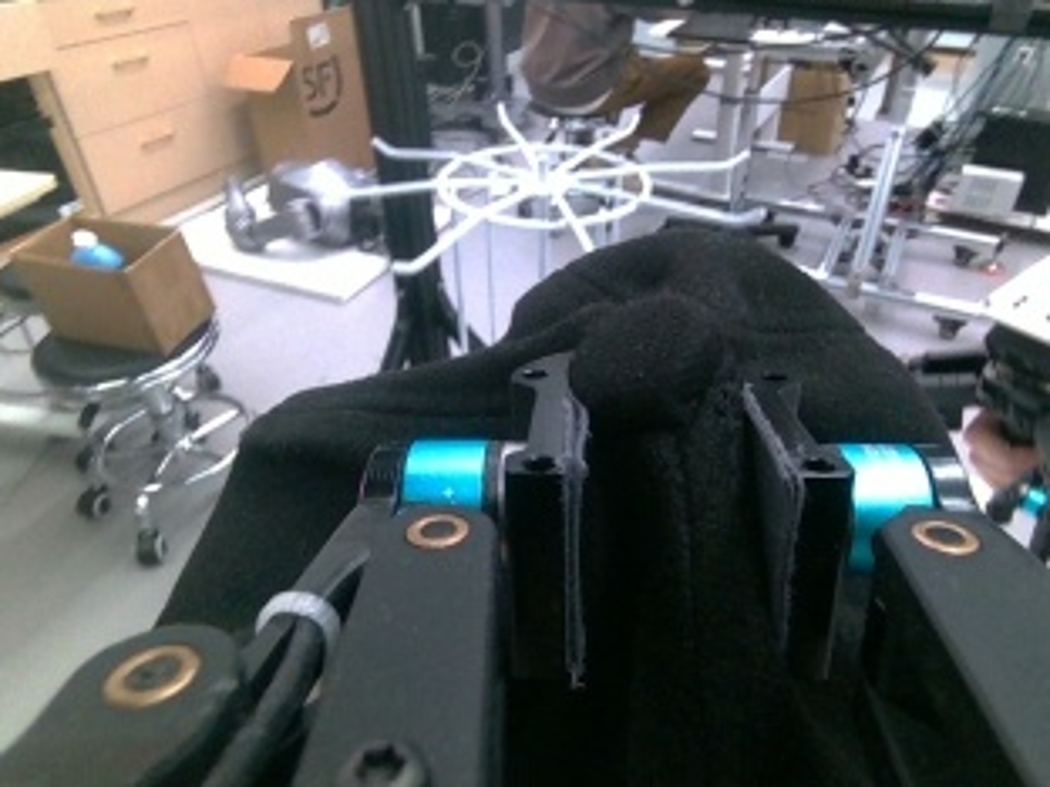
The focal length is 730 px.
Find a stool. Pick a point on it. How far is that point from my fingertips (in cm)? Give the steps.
Where the fingertips would meet: at (641, 431), depth ≈ 11.4 cm
Stool: at (146, 455), depth ≈ 154.7 cm
Ahead = object depth − fingertip depth = 154.7 − 11.4 = 143.3 cm
Right of the fingertips ≈ -93.2 cm
Down from the fingertips ≈ 14.6 cm
Total distance = √(ahead² + right² + down²) = √(143.3² + (-93.2)² + 14.6²) = 171.6 cm
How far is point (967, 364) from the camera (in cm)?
48.7
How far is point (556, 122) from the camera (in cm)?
255.7
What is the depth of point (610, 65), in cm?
239.4
